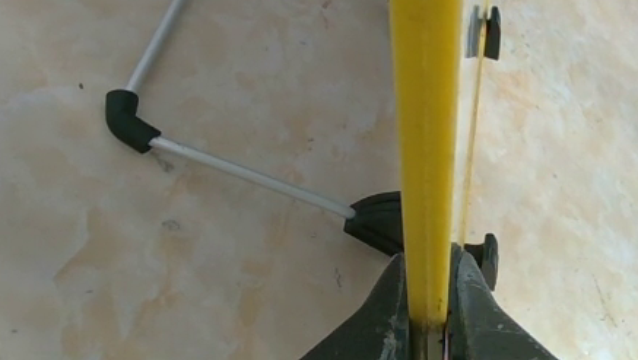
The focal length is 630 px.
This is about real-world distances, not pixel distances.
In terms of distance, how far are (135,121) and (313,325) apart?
0.101 metres

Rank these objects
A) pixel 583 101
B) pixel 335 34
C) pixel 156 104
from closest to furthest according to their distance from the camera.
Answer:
1. pixel 156 104
2. pixel 335 34
3. pixel 583 101

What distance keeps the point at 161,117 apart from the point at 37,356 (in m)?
0.098

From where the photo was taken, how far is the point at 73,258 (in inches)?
8.63

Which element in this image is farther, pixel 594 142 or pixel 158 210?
pixel 594 142

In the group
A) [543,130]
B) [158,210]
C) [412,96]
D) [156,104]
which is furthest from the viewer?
[543,130]

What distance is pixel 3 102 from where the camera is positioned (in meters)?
0.234

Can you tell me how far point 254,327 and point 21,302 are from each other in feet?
0.242

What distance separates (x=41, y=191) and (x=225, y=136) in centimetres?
7.2

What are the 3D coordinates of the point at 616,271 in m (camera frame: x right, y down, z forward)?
(0.179, 0.055, 0.354)

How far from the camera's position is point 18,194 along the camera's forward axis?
8.72 inches

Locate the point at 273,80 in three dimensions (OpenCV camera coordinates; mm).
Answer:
(-19, -45, 295)

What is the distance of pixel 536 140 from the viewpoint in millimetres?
374

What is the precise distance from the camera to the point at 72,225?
22.4 cm

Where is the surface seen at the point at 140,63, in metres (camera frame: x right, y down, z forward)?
(-0.068, -0.046, 0.264)

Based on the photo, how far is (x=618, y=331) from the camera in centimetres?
33.0

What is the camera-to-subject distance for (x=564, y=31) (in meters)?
0.457

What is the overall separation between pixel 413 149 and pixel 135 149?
0.626 feet

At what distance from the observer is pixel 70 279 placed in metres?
0.216

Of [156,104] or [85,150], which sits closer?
[85,150]

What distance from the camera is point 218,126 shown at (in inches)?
10.59
